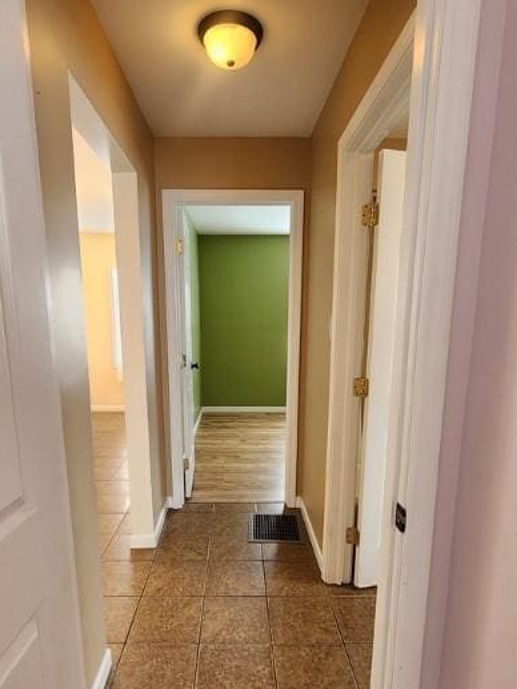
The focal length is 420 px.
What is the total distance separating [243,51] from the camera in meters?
1.77

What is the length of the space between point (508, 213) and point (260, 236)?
523 cm

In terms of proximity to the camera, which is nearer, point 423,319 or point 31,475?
point 31,475

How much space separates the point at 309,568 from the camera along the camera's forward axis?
2.20m

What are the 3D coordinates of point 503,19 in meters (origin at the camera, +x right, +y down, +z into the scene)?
(0.43, -0.56, 0.85)

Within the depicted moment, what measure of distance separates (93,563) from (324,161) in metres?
2.27

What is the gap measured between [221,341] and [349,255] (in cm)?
404

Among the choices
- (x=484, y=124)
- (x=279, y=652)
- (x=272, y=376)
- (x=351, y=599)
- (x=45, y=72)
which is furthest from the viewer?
(x=272, y=376)

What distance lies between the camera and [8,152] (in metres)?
0.75

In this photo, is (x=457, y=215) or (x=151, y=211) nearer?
(x=457, y=215)

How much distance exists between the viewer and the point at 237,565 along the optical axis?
2.21 meters

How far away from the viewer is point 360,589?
6.63 ft

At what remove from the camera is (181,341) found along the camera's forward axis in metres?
3.01

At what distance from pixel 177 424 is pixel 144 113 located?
6.11 feet

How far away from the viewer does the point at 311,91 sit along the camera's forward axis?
2.30 meters

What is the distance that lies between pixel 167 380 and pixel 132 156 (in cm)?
131

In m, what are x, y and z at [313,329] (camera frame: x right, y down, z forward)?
(0.34, -0.06, 2.64)

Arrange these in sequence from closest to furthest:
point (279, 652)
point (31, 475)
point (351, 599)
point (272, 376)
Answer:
point (31, 475) → point (279, 652) → point (351, 599) → point (272, 376)

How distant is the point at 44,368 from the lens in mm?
801

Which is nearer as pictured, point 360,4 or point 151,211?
point 360,4

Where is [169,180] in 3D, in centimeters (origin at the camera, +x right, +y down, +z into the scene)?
(-57, -101, 283)

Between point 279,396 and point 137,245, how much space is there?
13.1 ft

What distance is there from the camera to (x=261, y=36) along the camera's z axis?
73.0 inches
